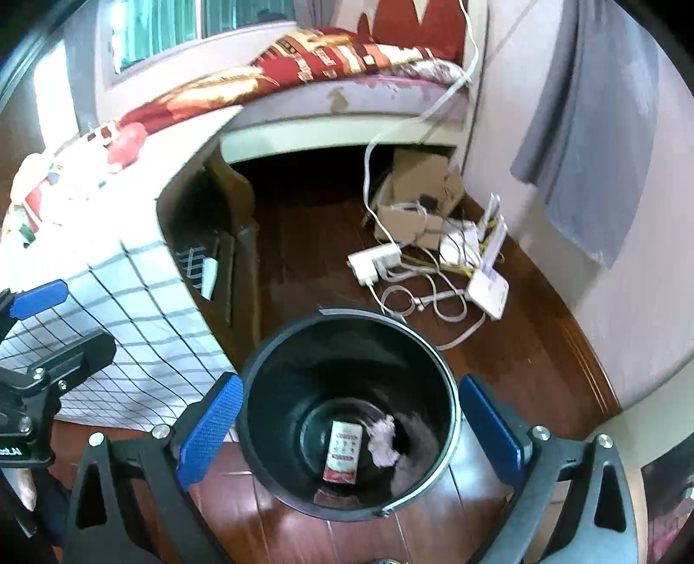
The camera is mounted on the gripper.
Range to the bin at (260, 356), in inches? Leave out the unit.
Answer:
11.3
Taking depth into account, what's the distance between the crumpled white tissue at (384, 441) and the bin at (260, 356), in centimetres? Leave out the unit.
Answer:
26.9
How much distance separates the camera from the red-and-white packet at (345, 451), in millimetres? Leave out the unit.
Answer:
398
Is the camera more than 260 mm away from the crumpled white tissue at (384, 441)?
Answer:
yes
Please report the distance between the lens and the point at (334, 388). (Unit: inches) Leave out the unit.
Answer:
17.4
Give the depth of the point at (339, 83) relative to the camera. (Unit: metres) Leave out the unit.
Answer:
0.529
